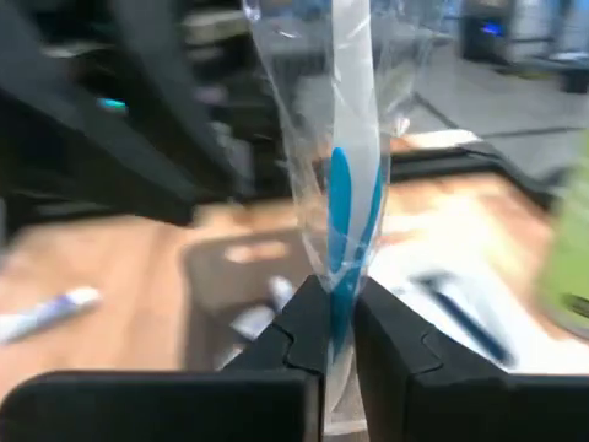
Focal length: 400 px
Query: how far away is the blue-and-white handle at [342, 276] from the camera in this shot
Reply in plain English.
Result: I'd estimate 8.9 centimetres.
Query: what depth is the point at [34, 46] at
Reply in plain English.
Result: 10.4 centimetres or so.
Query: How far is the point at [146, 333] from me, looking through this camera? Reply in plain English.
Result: Estimated at 39.9 centimetres.
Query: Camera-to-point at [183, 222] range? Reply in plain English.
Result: 10.6 centimetres or so.
